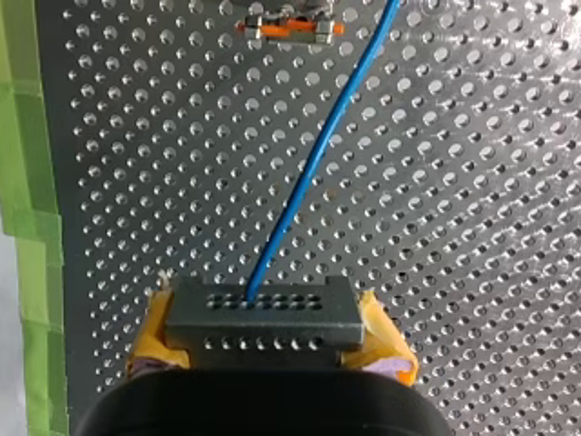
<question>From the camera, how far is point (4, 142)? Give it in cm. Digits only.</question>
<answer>41.0</answer>
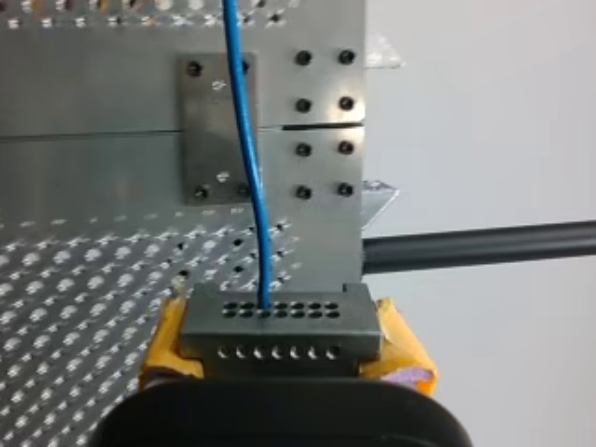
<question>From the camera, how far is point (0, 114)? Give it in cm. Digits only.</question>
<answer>35.0</answer>
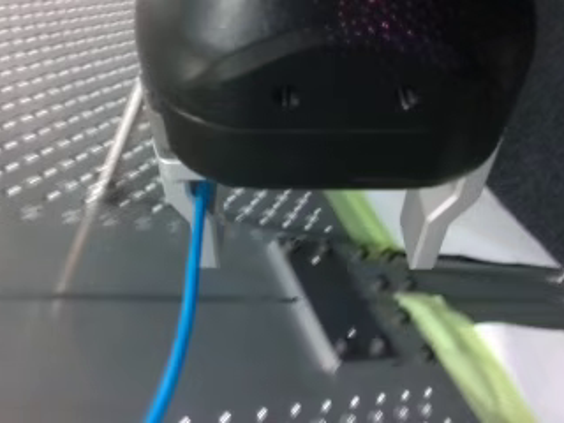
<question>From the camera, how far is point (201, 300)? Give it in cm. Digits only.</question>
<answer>28.6</answer>
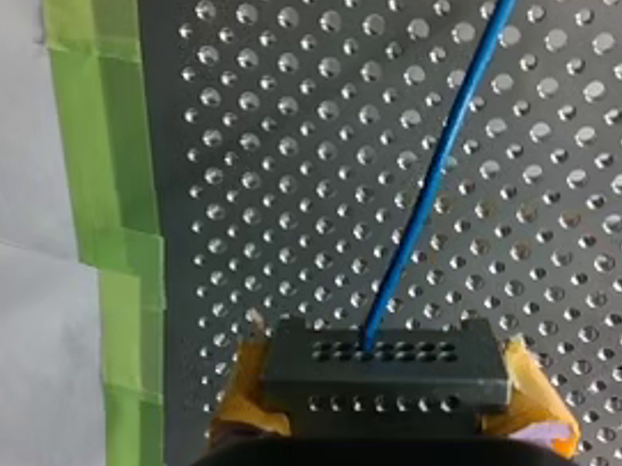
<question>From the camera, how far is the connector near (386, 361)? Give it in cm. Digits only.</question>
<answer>11.7</answer>
